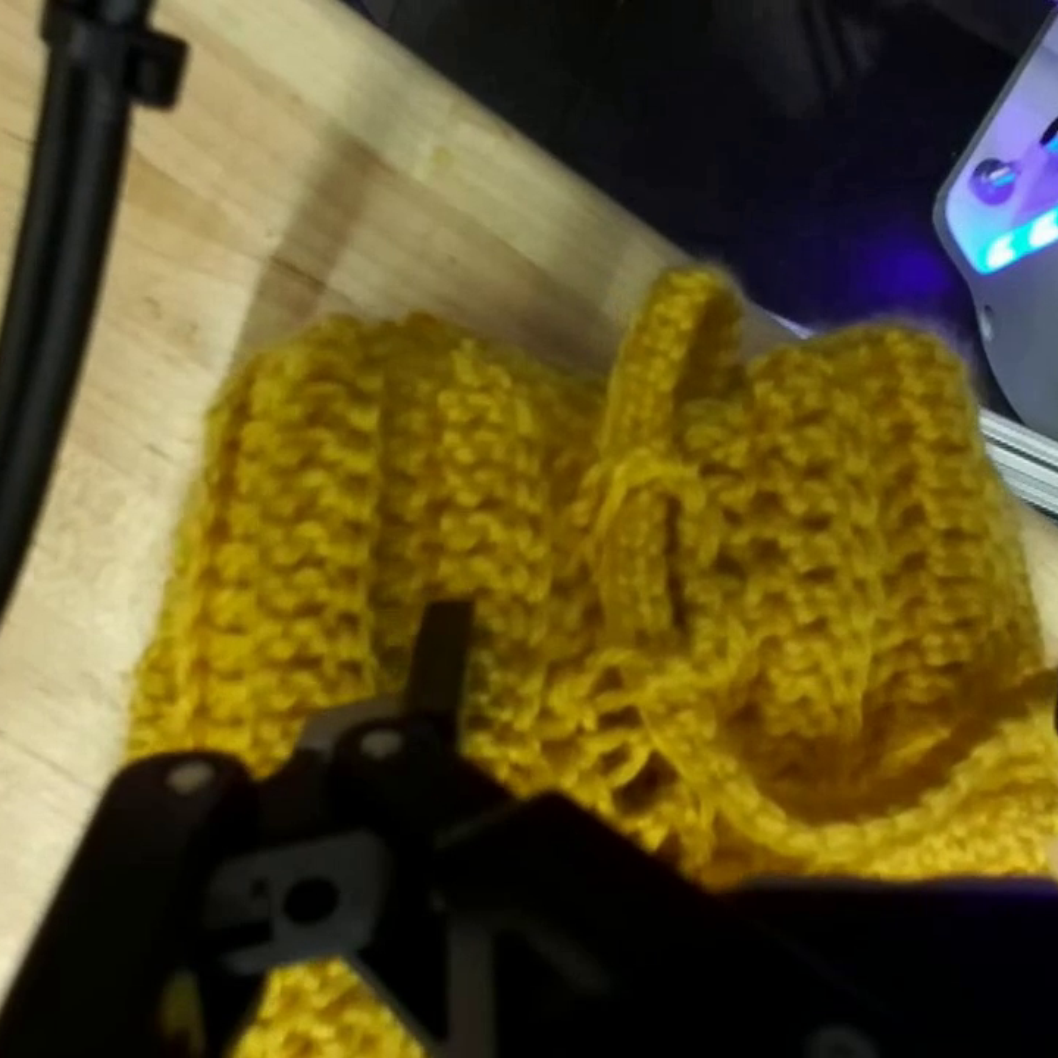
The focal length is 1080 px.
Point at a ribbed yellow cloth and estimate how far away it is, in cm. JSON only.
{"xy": [722, 534], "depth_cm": 16.3}
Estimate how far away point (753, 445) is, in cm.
16.5
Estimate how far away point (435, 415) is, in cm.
16.5
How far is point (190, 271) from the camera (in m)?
0.202
